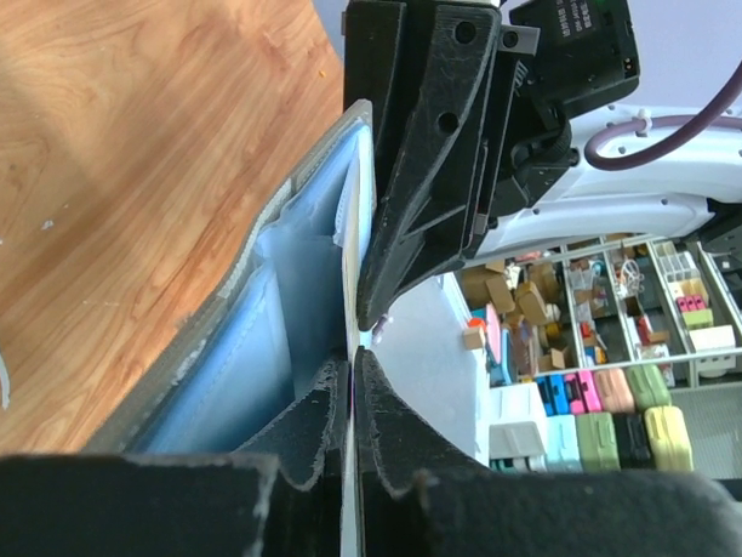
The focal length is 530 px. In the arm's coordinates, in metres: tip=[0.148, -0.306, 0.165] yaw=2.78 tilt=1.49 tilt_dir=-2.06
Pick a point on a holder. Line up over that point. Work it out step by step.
Holder: at (258, 316)
Spot straight below the gripper: (22, 430)
Offset right in the picture: about -0.046 m (measured parallel to the ground, though from here the point appears right of the landing spot)
Offset up in the picture: about -0.010 m (measured parallel to the ground, though from here the point appears above the landing spot)
Picture right, in the arm's axes = (cos(yaw), sin(yaw)) = (cos(2.78), sin(2.78)) = (-0.935, 0.354)
Picture up, in the arm's axes = (-sin(yaw), cos(yaw)) = (-0.354, -0.935)
Move = offset right * picture right + offset up * picture up = -0.046 * (-0.935, 0.354) + (-0.010) * (-0.354, -0.935) = (0.047, -0.007) m
Goal = tip + move = (0.148, -0.306) + (0.047, -0.007) = (0.195, -0.313) m
Distance to move = sqrt(0.047^2 + (-0.007)^2) = 0.048 m
Lined up before moving (within 0.02 m)? 0.048 >= 0.02, so no
